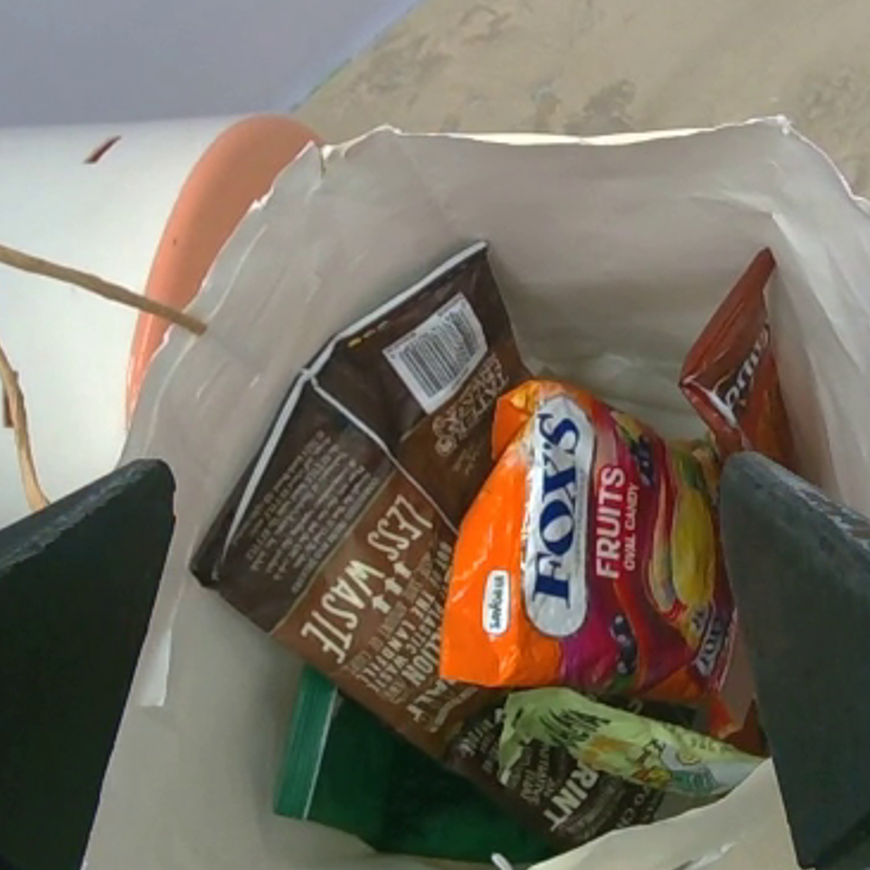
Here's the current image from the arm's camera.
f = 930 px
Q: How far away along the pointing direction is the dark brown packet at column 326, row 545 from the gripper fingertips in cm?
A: 8.6 centimetres ahead.
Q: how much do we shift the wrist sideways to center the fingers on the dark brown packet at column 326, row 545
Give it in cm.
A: I'd say 5.2 centimetres to the left.
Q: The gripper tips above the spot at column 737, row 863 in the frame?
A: Yes.
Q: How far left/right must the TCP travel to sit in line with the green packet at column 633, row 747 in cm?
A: About 5.8 centimetres to the right, I think.
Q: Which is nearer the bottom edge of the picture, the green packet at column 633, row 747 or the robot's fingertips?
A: The green packet at column 633, row 747 is closer to the bottom edge than the robot's fingertips.
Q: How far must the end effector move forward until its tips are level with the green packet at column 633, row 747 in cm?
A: Around 2.7 centimetres forward.
